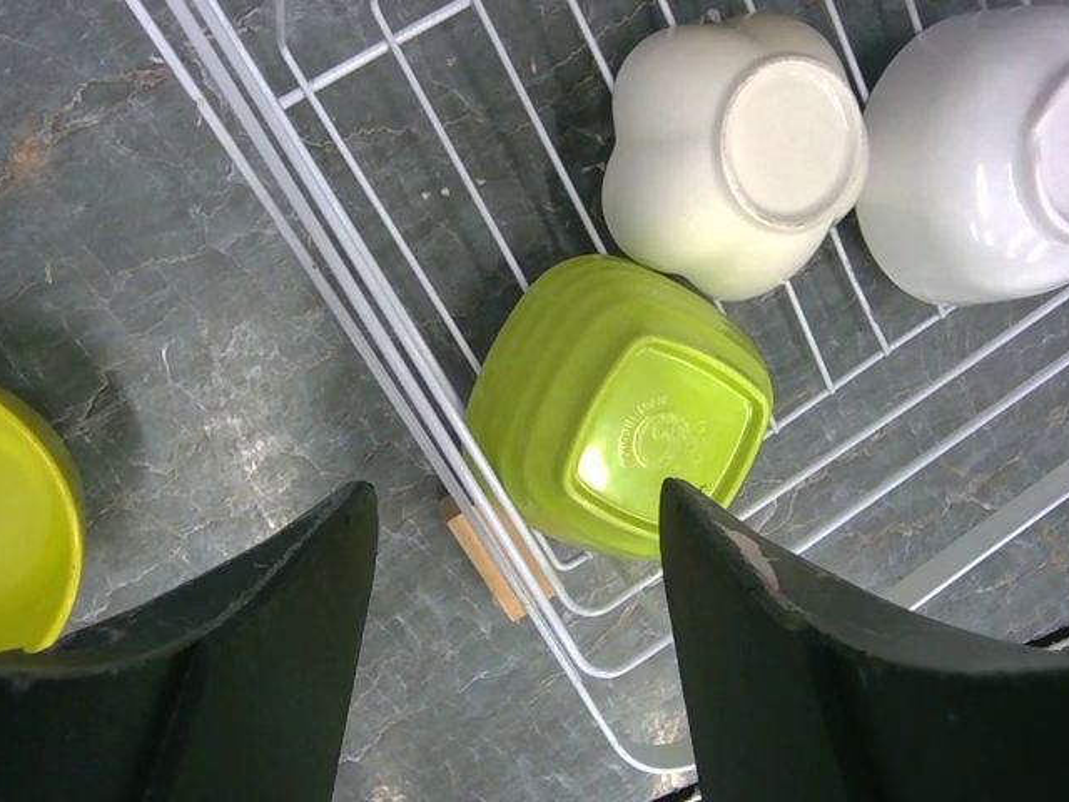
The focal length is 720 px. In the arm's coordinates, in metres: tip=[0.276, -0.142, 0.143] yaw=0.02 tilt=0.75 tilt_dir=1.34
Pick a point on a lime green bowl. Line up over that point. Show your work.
Lime green bowl: at (623, 391)
Spot straight below the gripper: (439, 397)
Offset right in the picture: about 0.047 m
Offset up in the picture: about 0.011 m
Picture right, in the arm's axes = (cos(yaw), sin(yaw)) = (cos(0.02), sin(0.02)) = (1.000, 0.020)
Picture up, in the arm's axes = (-sin(yaw), cos(yaw)) = (-0.020, 1.000)
Move = offset right * picture right + offset up * picture up = 0.047 * (1.000, 0.020) + 0.011 * (-0.020, 1.000) = (0.047, 0.012) m
New position = tip + move = (0.276, -0.142) + (0.047, 0.012) = (0.323, -0.130) m
Length of the move = sqrt(0.047^2 + 0.012^2) = 0.049 m
Lined up already (within 0.02 m)? 0.049 >= 0.02, so no
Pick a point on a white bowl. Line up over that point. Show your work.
White bowl: at (735, 167)
Spot straight below the gripper: (439, 397)
Offset right in the picture: about 0.085 m
Offset up in the picture: about 0.077 m
Picture right, in the arm's axes = (cos(yaw), sin(yaw)) = (cos(0.02), sin(0.02)) = (1.000, 0.020)
Picture up, in the arm's axes = (-sin(yaw), cos(yaw)) = (-0.020, 1.000)
Move = offset right * picture right + offset up * picture up = 0.085 * (1.000, 0.020) + 0.077 * (-0.020, 1.000) = (0.083, 0.079) m
New position = tip + move = (0.276, -0.142) + (0.083, 0.079) = (0.359, -0.063) m
Length of the move = sqrt(0.083^2 + 0.079^2) = 0.115 m
Lined up already (within 0.02 m)? 0.115 >= 0.02, so no
